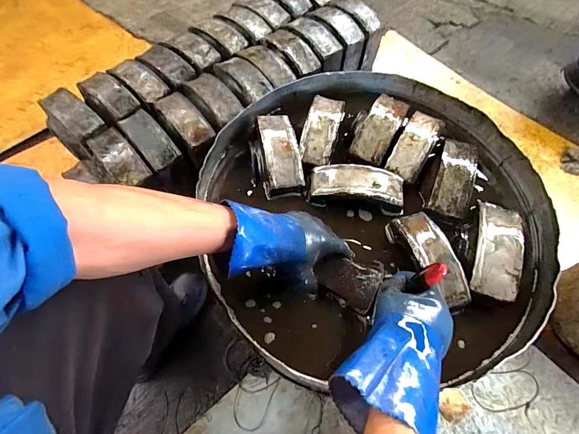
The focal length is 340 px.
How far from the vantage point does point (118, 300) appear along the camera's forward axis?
39.1cm

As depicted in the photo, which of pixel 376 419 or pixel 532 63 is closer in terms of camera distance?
pixel 376 419

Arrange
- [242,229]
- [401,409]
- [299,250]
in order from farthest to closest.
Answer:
1. [299,250]
2. [242,229]
3. [401,409]

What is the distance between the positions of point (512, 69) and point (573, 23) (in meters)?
0.463

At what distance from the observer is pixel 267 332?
48.6cm

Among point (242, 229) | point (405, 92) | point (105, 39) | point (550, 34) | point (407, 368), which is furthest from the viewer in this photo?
point (550, 34)

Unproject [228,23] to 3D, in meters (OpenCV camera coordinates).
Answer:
(-0.144, -0.460, 0.806)

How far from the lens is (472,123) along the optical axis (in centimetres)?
65.9

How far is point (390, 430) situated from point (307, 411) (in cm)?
49.8

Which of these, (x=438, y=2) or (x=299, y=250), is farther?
(x=438, y=2)

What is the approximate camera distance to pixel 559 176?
42.13 inches

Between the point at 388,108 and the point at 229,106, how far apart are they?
314 millimetres

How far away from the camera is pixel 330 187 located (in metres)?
0.565

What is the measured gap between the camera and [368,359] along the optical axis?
32.0cm

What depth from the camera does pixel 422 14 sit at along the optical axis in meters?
1.436

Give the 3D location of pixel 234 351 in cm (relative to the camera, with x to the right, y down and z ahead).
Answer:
(-12.6, 30.8, 77.4)

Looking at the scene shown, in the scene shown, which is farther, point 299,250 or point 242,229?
point 299,250

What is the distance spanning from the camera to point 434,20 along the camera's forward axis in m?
1.426

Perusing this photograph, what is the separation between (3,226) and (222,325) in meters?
0.597

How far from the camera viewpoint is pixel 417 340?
13.48 inches

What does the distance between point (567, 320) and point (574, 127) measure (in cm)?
75.3

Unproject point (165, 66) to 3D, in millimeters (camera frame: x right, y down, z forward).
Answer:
(-268, -326, 733)

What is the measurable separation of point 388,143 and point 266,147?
22.0 centimetres
